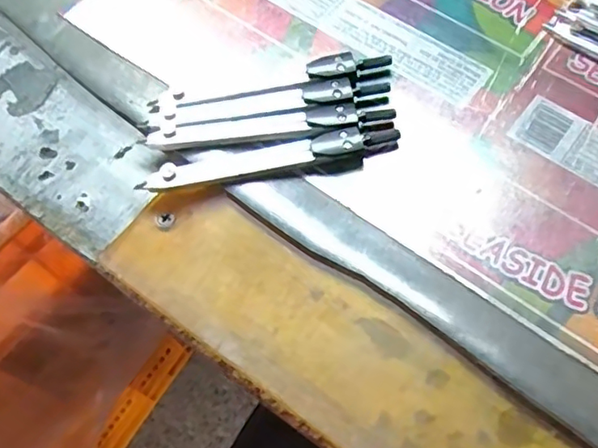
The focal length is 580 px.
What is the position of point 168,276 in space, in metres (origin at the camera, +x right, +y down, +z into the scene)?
(-0.054, 0.022, 0.242)

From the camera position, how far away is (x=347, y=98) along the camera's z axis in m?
0.27

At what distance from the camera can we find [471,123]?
27.0 centimetres

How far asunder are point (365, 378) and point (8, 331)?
35.1 cm

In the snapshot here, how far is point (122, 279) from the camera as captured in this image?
0.24 meters

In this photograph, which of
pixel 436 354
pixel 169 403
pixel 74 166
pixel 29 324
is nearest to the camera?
pixel 436 354

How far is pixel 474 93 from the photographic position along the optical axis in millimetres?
277

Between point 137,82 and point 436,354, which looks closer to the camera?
point 436,354

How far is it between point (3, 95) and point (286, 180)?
6.01 inches

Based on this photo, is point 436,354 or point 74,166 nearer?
point 436,354

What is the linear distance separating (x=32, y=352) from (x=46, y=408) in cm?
6.9

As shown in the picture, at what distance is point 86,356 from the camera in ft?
1.85

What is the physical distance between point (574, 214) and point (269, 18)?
180mm

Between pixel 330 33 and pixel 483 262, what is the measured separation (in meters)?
0.14

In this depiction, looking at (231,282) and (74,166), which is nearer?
(231,282)

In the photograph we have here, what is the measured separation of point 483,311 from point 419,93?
0.368 feet

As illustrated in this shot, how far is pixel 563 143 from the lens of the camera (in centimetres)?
26.1

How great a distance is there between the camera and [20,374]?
0.51m

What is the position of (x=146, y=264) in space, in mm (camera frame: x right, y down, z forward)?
(-64, 17, 245)

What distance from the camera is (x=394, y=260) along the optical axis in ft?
0.78

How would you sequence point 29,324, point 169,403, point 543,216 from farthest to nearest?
point 169,403 → point 29,324 → point 543,216

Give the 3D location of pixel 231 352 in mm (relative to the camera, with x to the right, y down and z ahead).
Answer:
(-26, 50, 225)

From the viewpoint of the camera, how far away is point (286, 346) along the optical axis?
8.96 inches
